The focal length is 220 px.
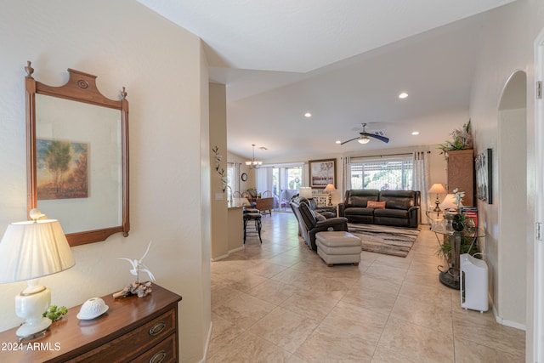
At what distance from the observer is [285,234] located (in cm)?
596

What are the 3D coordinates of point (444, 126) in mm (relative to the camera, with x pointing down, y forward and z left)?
(-1412, 5664, -4422)

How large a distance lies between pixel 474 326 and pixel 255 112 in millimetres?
5419

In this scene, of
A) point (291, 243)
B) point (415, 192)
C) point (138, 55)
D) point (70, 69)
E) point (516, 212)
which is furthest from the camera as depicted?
point (415, 192)

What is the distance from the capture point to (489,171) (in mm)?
2490

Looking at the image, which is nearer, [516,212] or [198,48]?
[198,48]

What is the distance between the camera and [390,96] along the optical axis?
174 inches

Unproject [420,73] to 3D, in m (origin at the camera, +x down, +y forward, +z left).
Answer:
(-1.82, 3.73, -2.50)

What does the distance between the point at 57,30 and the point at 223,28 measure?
3.14ft

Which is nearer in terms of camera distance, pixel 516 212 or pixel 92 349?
pixel 92 349

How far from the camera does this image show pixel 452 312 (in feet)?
7.70

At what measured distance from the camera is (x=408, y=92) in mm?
4258

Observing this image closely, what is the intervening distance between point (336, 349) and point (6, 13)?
2.88 m

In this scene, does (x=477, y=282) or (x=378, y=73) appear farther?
(x=378, y=73)

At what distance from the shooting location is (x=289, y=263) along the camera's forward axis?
3.78 meters

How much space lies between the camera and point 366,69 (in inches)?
147

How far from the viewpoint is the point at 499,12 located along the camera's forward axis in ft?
7.02

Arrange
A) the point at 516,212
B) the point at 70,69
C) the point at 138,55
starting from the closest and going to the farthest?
the point at 70,69 < the point at 138,55 < the point at 516,212

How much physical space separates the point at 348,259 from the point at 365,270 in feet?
0.95

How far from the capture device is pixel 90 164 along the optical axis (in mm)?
1194

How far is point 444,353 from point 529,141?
1.71 metres

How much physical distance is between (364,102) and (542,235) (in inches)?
162

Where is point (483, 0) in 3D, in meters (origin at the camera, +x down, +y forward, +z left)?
(-1.13, 1.38, -1.32)
